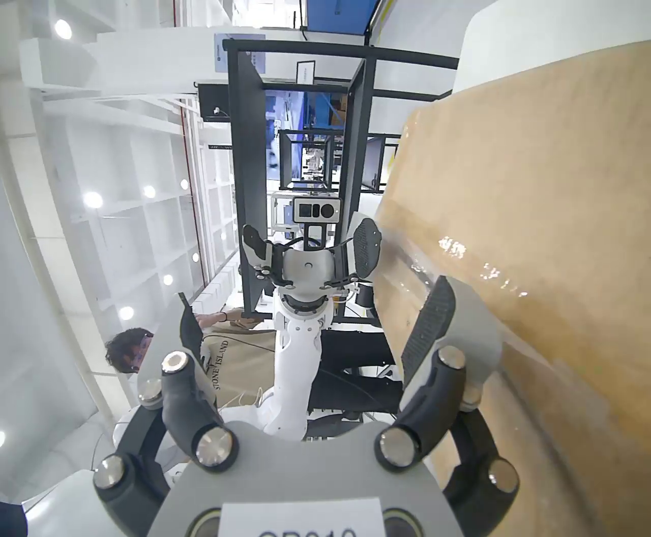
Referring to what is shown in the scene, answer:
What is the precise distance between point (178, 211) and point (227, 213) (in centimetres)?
107.2

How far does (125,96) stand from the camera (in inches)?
119.32

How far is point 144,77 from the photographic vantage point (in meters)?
2.976

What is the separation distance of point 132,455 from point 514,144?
0.185 m

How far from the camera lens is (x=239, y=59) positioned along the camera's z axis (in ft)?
1.978

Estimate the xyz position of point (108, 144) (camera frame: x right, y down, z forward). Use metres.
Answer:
(-2.995, -1.792, 3.277)

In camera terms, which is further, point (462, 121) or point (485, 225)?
point (462, 121)

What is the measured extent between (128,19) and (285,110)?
2377 mm

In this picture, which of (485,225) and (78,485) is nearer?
(485,225)

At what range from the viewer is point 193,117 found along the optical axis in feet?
13.757

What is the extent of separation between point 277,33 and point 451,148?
429.3 centimetres

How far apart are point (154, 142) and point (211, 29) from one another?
2.024 meters

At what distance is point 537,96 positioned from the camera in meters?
0.099

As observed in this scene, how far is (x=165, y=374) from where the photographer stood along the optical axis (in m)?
0.074

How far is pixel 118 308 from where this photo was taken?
3.544m

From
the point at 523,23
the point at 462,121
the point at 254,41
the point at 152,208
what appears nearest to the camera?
the point at 462,121

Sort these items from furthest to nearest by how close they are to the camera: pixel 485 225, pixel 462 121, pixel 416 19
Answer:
pixel 416 19 > pixel 462 121 > pixel 485 225

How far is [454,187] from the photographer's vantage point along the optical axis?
0.160 meters

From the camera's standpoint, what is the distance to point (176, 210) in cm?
465.0

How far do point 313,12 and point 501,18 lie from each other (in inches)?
151.12

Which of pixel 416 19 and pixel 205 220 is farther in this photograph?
pixel 205 220

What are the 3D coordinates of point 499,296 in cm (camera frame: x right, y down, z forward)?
(8.6, 1.2, 11.7)

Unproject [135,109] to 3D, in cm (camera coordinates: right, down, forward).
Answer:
(-281.1, -245.7, 351.1)
